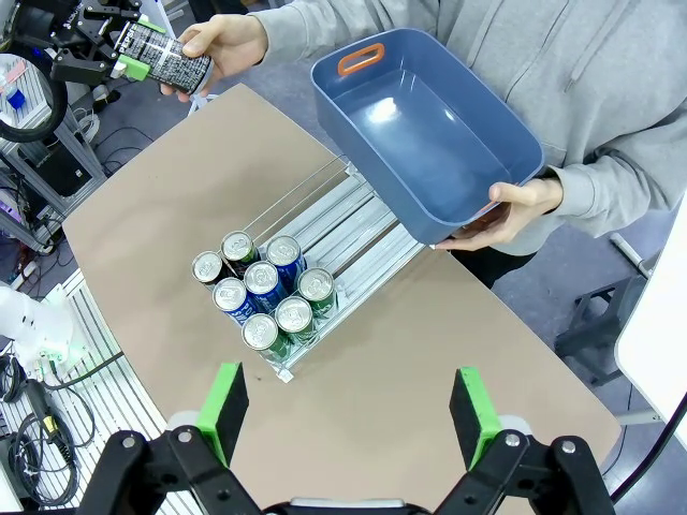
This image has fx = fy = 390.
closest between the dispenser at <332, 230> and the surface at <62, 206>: The dispenser at <332, 230>.
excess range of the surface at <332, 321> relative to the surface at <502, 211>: 217 millimeters.
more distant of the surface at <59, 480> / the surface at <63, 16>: The surface at <59, 480>.
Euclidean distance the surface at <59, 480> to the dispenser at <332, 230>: 913 millimeters.
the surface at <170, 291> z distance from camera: 704 millimeters.
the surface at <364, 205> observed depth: 748 millimeters.
